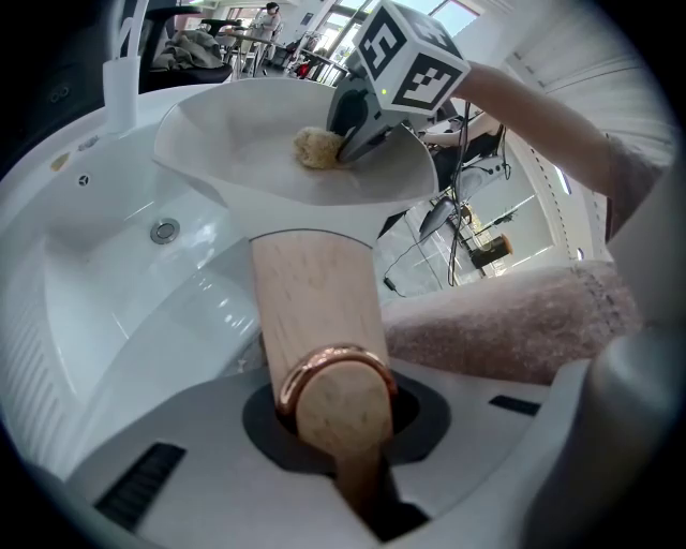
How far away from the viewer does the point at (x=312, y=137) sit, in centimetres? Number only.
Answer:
16.7
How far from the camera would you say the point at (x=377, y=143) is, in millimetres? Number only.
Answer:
169
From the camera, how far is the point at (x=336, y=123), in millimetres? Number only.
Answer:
182
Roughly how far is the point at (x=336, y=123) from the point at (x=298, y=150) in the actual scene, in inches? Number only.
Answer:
2.7
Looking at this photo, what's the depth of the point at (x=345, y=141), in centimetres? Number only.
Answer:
18.4
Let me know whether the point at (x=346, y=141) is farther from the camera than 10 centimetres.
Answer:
Yep
